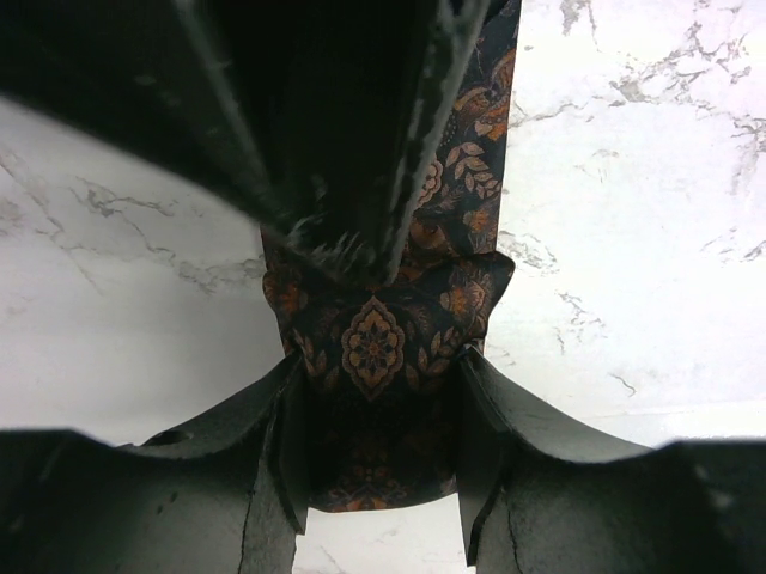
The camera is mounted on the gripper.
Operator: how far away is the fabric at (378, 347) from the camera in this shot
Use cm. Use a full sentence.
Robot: The distance from the camera to the fabric at (378, 347) is 11.3 cm.
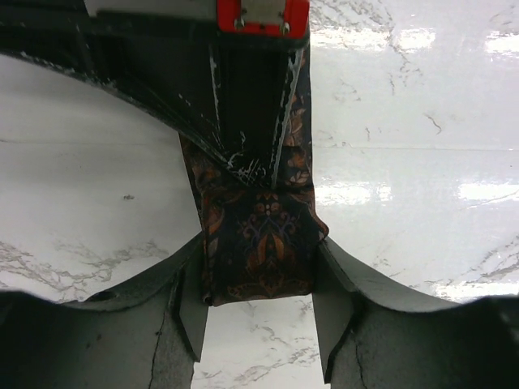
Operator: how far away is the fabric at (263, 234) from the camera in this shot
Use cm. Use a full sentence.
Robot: The distance from the camera to the fabric at (263, 234) is 12.6 cm.
